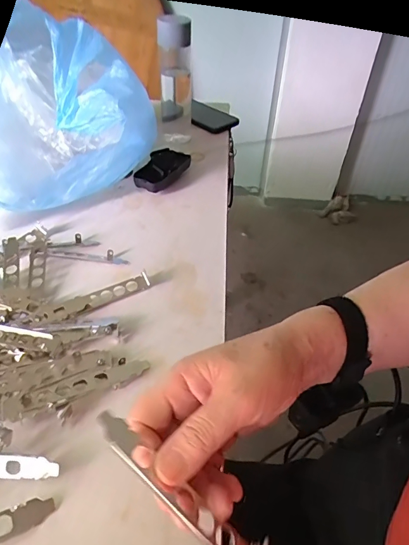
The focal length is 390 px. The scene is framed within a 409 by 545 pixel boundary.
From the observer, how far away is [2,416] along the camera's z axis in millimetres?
334

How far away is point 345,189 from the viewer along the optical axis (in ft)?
5.384

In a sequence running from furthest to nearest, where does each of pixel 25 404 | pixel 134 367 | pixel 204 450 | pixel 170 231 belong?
pixel 170 231 → pixel 134 367 → pixel 25 404 → pixel 204 450

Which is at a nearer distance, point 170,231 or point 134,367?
point 134,367

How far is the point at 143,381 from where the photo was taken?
372 mm

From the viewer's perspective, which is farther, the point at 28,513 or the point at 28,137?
the point at 28,137

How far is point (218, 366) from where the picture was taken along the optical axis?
0.258m

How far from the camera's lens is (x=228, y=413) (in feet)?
0.764

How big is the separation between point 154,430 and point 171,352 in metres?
0.149

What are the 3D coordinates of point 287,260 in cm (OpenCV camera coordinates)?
(36.7, -5.5, 172.7)

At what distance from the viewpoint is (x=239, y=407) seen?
0.235 m

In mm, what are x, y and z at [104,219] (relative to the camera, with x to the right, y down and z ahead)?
(-142, -75, 550)

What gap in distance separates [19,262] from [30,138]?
0.765 feet

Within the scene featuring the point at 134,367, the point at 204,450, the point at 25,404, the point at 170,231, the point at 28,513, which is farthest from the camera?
the point at 170,231

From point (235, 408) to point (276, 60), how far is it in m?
1.857

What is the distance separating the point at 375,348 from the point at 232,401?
0.146 meters

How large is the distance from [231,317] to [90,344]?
36.90 inches

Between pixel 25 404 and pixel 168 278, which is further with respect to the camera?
pixel 168 278

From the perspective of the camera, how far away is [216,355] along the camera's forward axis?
0.871 feet

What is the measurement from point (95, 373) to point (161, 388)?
135 mm

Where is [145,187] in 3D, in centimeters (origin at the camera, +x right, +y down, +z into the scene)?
(-8.9, -13.0, 59.3)

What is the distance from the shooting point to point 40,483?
11.88 inches

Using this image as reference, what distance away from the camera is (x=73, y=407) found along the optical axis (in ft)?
1.150
